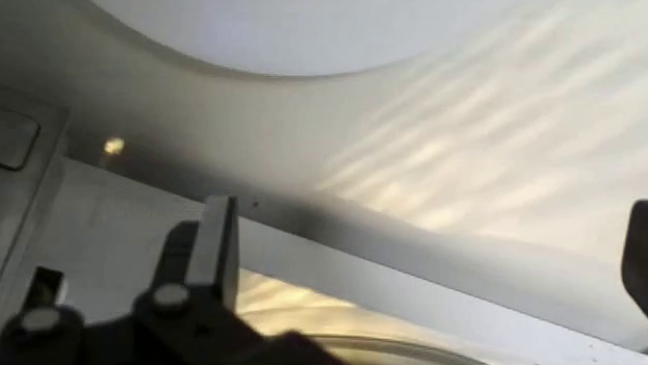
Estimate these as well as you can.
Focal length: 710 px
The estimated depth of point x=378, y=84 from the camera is 28.7 cm.
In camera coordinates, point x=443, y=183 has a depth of 32.8 cm.
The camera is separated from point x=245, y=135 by 30.7 cm.
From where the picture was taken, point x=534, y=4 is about 26.1 cm away.
